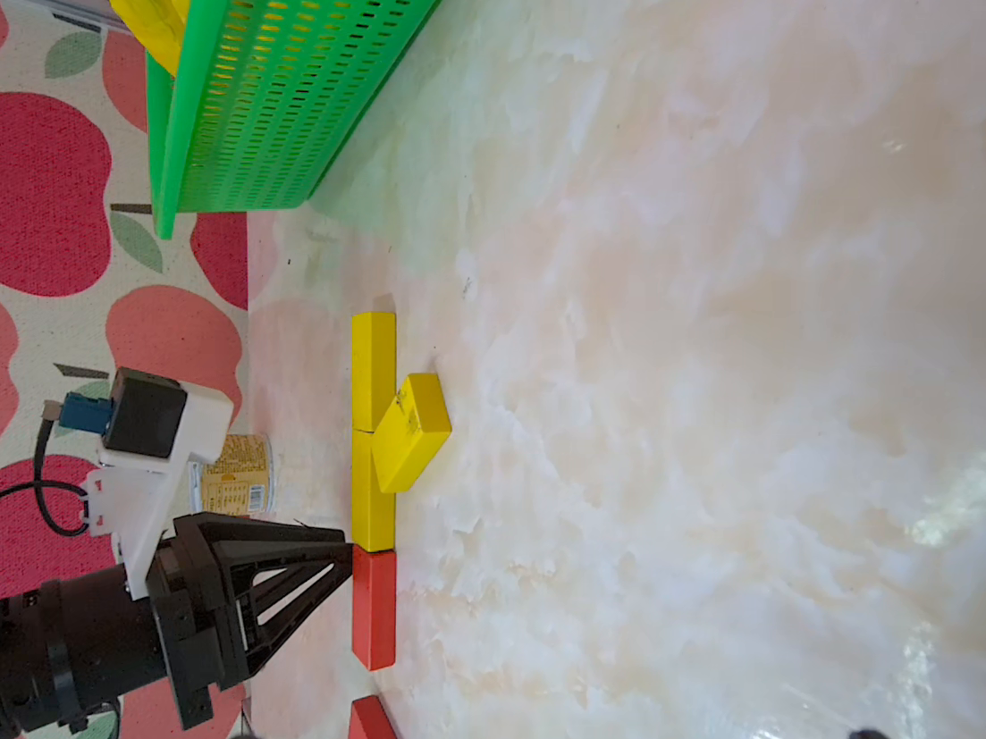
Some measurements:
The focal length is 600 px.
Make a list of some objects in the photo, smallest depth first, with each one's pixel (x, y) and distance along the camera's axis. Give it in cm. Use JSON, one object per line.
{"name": "yellow block", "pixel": [414, 427], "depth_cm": 27.9}
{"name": "yellow block", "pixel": [374, 344], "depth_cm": 32.4}
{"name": "red block", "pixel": [375, 581], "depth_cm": 32.7}

